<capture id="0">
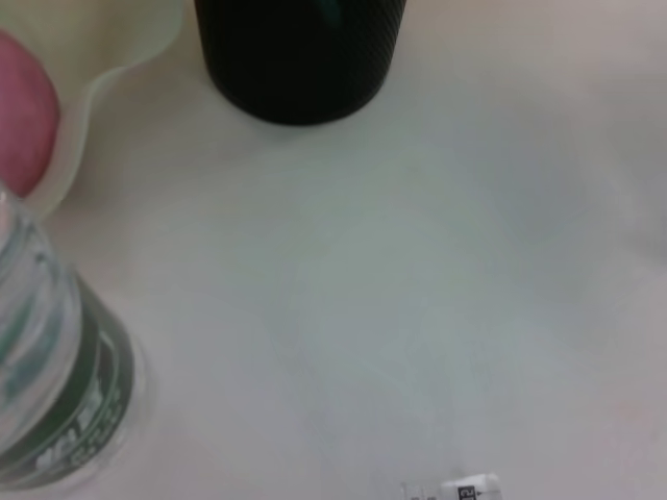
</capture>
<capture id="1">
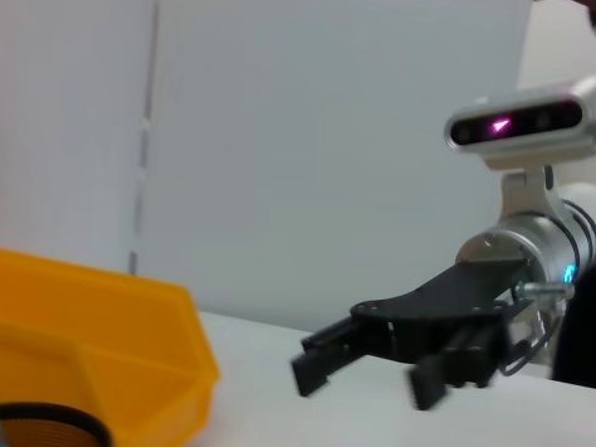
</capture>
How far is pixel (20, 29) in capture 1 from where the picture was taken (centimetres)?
Approximately 62.4 centimetres.
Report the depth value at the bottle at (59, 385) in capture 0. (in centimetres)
Looks like 13.6 centimetres.
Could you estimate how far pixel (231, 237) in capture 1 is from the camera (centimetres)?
Estimated at 89.9 centimetres.
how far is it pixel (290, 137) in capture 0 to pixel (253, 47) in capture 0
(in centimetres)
My estimate is 4.3 centimetres.
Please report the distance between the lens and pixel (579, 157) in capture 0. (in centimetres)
26.2 centimetres or so.
